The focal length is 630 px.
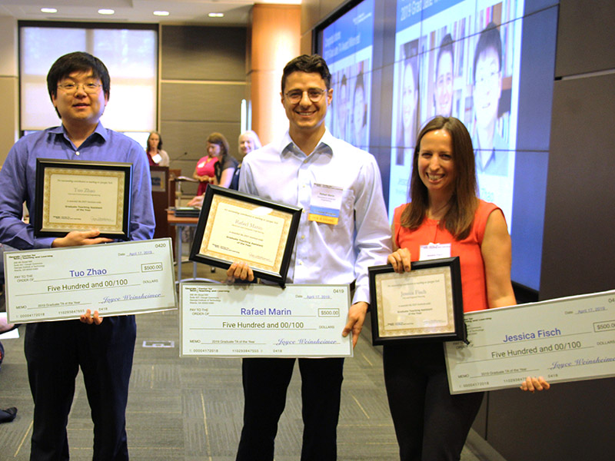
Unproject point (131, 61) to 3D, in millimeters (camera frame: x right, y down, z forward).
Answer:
(-3538, -3400, 12654)

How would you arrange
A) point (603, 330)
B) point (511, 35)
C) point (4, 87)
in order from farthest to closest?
point (4, 87) > point (511, 35) > point (603, 330)

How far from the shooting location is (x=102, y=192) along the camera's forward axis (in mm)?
1903

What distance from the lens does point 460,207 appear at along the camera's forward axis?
1.80m

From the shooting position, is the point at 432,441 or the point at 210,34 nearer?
the point at 432,441

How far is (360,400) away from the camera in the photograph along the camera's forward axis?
3750 millimetres

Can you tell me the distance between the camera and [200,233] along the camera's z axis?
5.82 ft

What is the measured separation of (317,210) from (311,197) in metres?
0.04

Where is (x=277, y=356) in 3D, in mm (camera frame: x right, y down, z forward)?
(-86, 365, 1828)

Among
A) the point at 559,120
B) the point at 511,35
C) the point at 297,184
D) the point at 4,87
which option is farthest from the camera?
the point at 4,87

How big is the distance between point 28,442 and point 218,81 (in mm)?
10240

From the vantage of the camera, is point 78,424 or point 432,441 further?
point 78,424

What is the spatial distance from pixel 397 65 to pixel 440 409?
3.38 metres

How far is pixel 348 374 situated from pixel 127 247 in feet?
8.63

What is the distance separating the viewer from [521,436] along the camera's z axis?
8.84 ft

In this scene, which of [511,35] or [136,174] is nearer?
[136,174]

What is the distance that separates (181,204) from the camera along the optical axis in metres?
11.5

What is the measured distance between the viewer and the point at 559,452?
2437 millimetres

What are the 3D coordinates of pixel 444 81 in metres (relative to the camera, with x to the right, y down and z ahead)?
(0.82, -0.89, 3.76)

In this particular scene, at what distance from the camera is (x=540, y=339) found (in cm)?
169

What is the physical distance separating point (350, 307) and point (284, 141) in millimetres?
549

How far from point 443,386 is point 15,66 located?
42.1 feet

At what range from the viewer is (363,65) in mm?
5491
